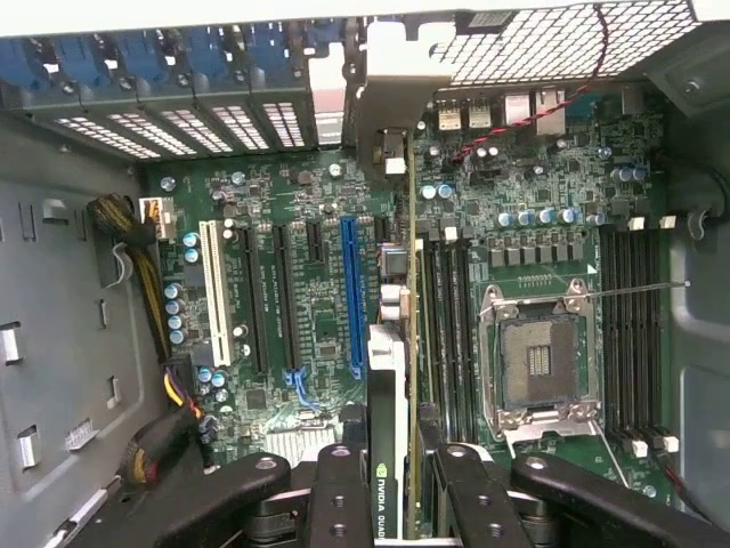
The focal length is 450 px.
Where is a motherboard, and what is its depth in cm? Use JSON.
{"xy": [285, 246], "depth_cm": 26.8}
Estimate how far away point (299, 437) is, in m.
0.282
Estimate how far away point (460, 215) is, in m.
0.280
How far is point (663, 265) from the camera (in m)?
0.290
